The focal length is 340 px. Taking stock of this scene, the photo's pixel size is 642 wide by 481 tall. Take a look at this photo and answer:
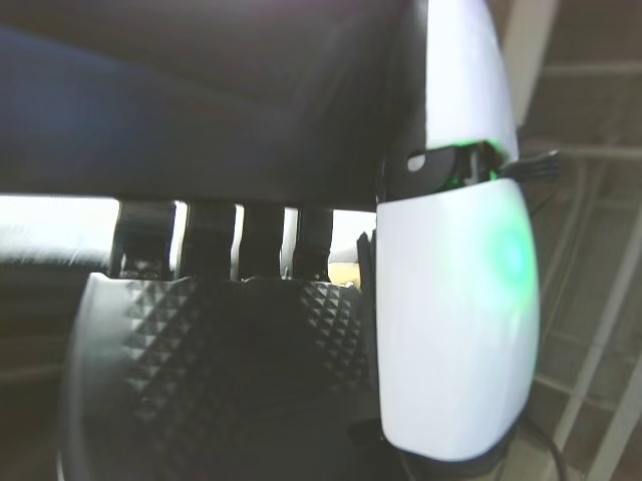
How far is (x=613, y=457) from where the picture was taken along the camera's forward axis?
159.4 cm

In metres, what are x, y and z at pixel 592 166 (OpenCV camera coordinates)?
(1.226, -0.460, 1.532)

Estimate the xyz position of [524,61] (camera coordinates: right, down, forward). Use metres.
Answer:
(0.815, -0.860, 1.379)

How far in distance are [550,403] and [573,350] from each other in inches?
12.66

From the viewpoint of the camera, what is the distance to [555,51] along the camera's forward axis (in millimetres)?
1381

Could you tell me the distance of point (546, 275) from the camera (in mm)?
1727

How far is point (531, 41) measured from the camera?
1354 mm

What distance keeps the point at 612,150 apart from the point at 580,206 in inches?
11.28

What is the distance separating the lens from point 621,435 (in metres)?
1.57

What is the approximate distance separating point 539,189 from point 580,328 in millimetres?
749

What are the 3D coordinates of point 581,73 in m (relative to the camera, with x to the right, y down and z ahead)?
(1.066, -0.816, 1.378)

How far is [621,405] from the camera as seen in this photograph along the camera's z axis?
1559 millimetres

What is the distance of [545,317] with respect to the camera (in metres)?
1.76

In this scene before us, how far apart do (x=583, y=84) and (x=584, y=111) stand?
0.369 feet

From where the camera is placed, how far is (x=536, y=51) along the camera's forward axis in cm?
136.1

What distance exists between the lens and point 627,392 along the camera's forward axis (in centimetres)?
154.1
